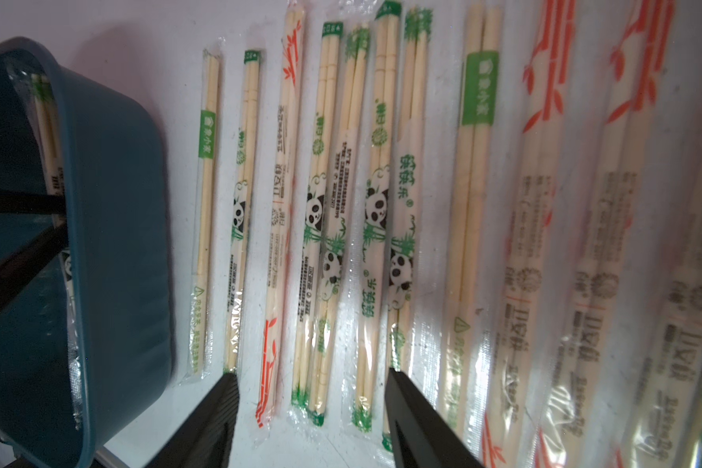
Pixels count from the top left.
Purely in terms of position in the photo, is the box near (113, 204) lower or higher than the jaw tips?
The box near (113, 204) is higher in the photo.
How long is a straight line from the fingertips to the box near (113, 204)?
The fingertips are 150 millimetres from the box near (113, 204).
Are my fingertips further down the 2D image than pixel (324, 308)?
Yes.
